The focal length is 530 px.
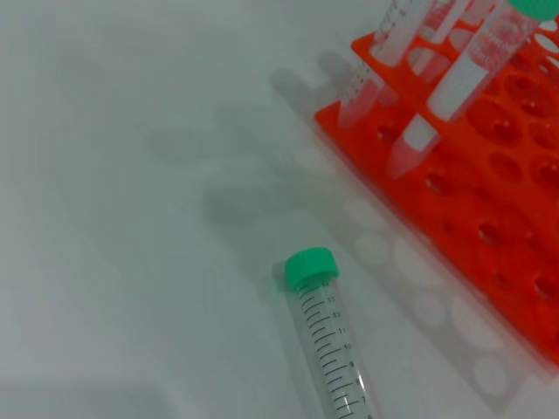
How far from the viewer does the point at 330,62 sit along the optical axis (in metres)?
0.302

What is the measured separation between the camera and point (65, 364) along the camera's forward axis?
0.576 ft

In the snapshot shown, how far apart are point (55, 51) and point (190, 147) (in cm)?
7.4

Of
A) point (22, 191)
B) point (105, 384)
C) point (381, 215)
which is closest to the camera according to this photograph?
point (105, 384)

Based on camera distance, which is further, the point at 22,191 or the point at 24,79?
the point at 24,79

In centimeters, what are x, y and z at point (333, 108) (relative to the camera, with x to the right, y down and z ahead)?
(3.0, -5.2, 26.6)

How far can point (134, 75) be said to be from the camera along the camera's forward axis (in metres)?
0.250

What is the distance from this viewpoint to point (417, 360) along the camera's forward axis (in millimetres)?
220

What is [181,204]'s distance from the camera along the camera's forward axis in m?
0.222

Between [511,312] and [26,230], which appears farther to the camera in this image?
[511,312]

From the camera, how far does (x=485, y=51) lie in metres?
0.198

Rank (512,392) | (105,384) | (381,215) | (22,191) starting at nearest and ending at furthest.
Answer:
(105,384), (22,191), (512,392), (381,215)

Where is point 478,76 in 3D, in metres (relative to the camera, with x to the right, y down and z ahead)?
(0.078, -0.052, 0.204)

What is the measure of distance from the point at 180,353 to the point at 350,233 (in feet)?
0.313

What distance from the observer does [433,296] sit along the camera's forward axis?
24.0 cm

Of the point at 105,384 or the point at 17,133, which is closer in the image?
the point at 105,384

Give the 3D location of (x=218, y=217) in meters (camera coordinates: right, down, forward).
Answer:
(-0.023, 0.002, 0.224)

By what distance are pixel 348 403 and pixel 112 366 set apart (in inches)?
3.26

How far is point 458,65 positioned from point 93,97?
0.153m

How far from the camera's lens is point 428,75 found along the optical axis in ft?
0.791

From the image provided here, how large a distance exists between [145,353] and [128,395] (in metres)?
0.015

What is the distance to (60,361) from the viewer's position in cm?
17.6
